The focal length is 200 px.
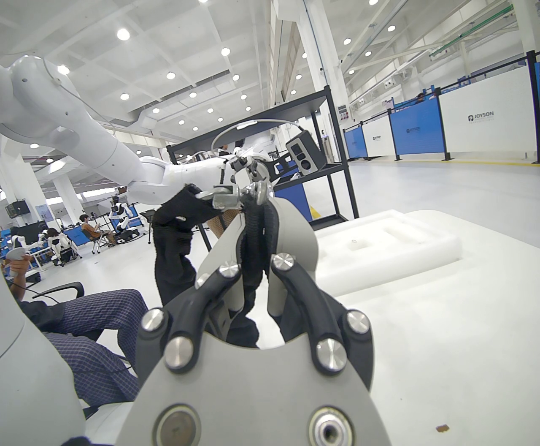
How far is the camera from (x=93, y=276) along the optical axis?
8.964 ft

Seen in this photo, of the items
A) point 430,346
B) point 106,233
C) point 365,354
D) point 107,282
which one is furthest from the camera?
point 106,233

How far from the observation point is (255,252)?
121 mm

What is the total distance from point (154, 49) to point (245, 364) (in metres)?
5.57

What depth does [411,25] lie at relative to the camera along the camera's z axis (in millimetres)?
4288

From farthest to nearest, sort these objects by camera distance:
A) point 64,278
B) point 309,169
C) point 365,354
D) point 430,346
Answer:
1. point 64,278
2. point 309,169
3. point 430,346
4. point 365,354

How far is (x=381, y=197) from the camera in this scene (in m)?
2.24

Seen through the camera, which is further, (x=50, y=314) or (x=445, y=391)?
(x=50, y=314)

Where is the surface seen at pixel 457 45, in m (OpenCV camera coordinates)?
(4.023, -3.555, 3.678)

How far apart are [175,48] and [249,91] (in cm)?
238.8

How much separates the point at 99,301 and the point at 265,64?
21.405ft

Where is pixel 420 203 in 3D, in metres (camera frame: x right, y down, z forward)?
(1.447, -0.110, 1.816)

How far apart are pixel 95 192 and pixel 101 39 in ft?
12.12

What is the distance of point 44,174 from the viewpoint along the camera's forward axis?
14.775 ft

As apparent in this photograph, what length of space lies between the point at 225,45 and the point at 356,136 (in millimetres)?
3615

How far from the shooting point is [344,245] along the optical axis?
0.45m

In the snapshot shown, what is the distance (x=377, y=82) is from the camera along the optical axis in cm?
509.9

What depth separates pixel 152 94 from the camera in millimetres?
5126

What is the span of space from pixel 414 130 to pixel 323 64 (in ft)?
6.97

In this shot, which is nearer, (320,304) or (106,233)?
(320,304)

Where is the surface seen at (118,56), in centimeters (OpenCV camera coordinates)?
(-289.3, -313.4, 369.4)

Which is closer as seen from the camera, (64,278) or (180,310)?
(180,310)

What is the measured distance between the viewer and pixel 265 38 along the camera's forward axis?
14.908ft
